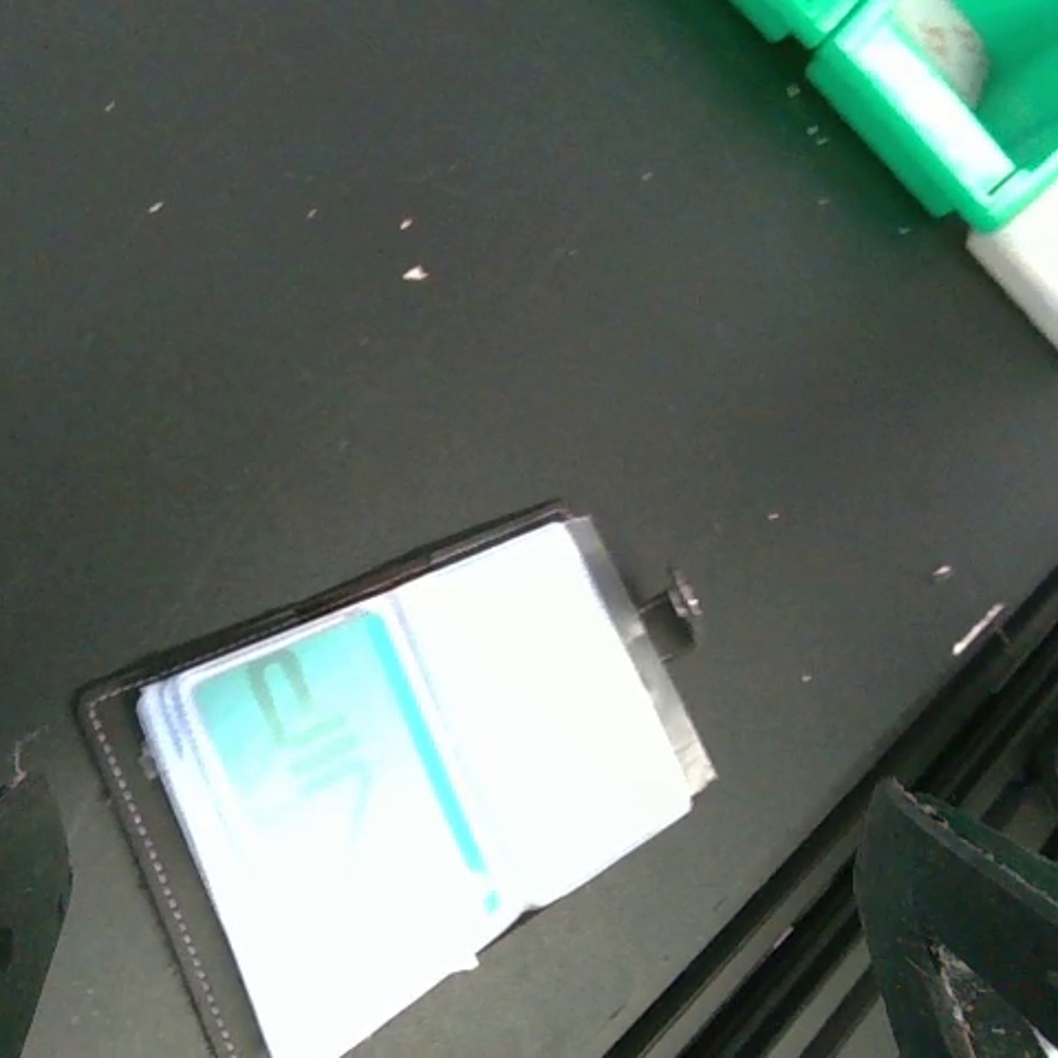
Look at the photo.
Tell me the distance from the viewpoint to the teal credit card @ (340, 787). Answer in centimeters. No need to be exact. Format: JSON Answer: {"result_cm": 21}
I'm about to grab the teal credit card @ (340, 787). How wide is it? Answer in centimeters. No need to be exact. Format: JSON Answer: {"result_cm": 6}
